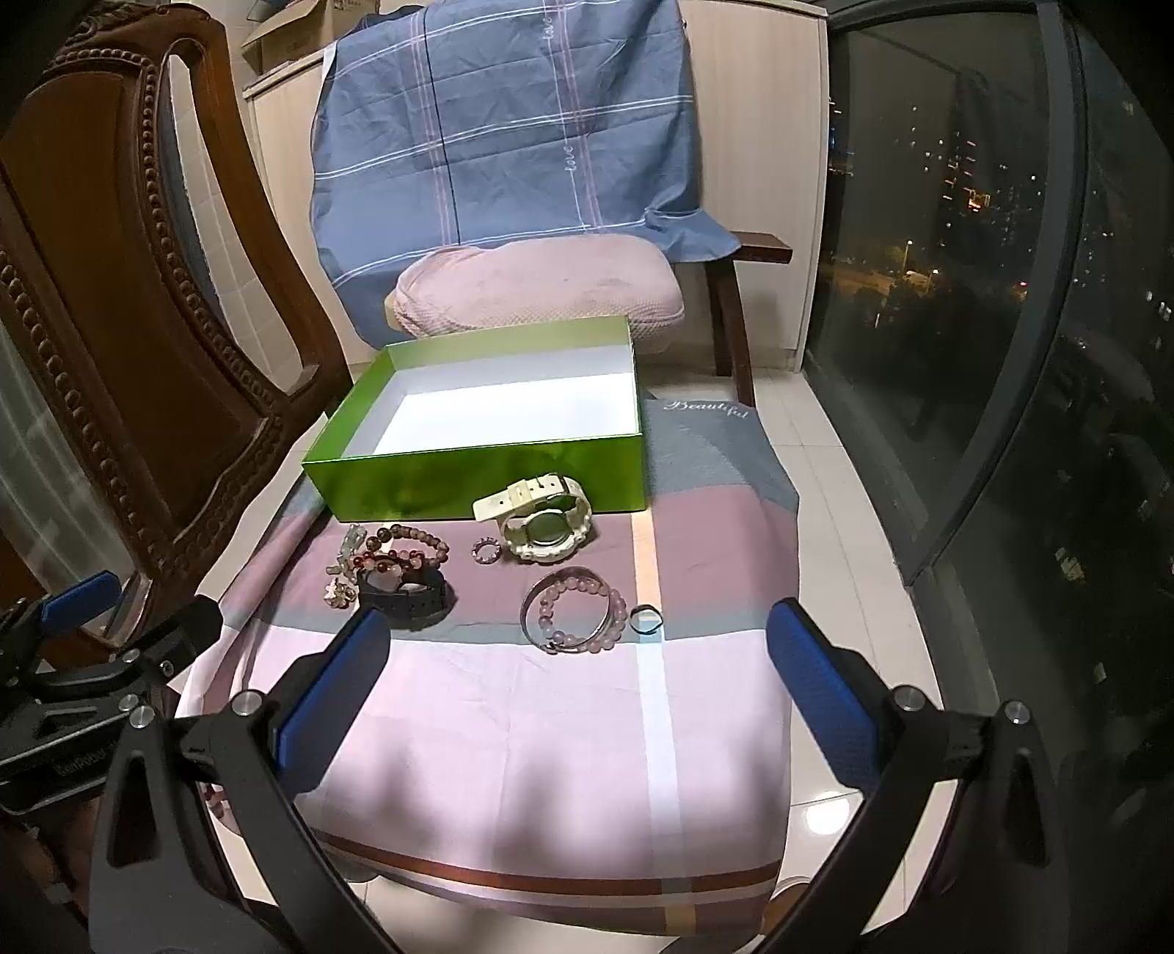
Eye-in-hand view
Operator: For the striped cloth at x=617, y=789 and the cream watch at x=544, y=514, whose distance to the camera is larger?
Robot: The cream watch.
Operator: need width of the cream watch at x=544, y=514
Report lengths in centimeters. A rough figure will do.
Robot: 6 centimeters.
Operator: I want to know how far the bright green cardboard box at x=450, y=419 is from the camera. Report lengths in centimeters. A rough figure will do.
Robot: 46 centimeters.
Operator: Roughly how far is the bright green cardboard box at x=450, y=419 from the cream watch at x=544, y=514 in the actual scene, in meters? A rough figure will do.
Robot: 0.22 meters.
